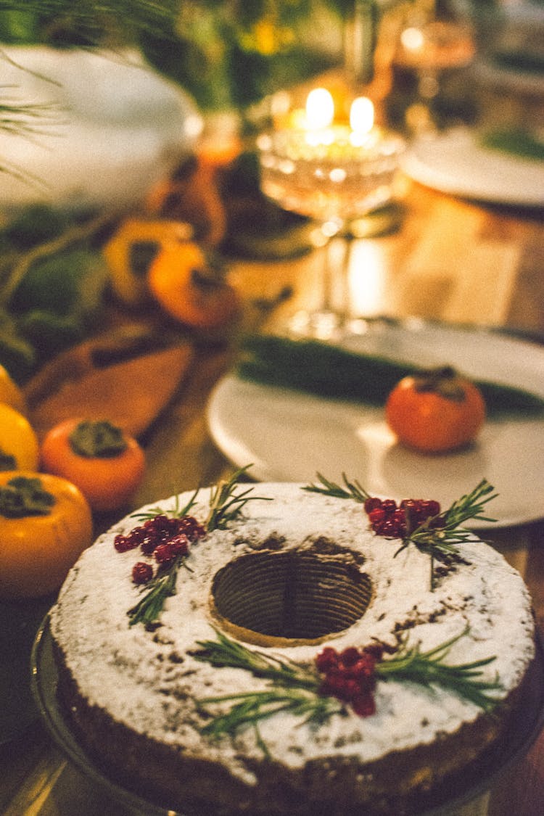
How far is the rosemary sprig at (307, 682) to the hole in center of cake at (289, 595)?
a. 93 mm
b. 65 mm
a. 93 mm
Which of the two, the hole in center of cake or the rosemary sprig at (307, 682), is bigger when measured along its longest axis?
a. the rosemary sprig
b. the hole in center of cake
a. the rosemary sprig
The length of the orange persimmon at (94, 460) is what?
a. 65 mm
b. 40 mm
a. 65 mm
